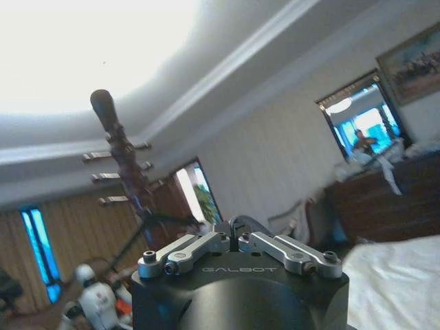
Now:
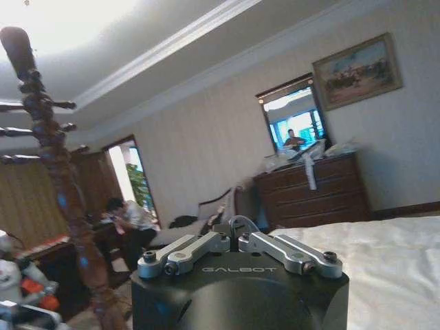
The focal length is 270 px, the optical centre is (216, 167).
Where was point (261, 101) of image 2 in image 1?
[322, 107]
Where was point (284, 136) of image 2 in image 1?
[352, 137]
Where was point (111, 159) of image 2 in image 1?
[179, 182]
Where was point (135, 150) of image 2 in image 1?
[200, 171]
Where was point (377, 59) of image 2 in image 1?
out of view
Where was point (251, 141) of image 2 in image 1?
[316, 150]
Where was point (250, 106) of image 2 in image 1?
[311, 114]
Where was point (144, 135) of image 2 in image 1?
[206, 156]
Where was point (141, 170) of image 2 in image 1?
[207, 190]
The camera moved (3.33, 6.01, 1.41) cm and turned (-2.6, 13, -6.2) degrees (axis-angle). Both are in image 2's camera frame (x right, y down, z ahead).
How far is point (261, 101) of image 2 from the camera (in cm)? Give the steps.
Match in image 1: (322, 107)
Lens distortion: small
With the camera's turn undone = (322, 107) rotated by (2.6, -13, 6.2) degrees = (263, 106)
Shift in y = 106 - 101 = 5 px, too small to triangulate
Estimated depth ≈ 354.1 cm
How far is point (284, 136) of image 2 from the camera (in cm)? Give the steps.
Match in image 1: (352, 137)
Lens distortion: small
With the camera's turn undone = (352, 137) rotated by (2.6, -13, 6.2) degrees = (285, 138)
Shift in y = 138 - 136 = 2 px, too small to triangulate
Estimated depth ≈ 348.4 cm
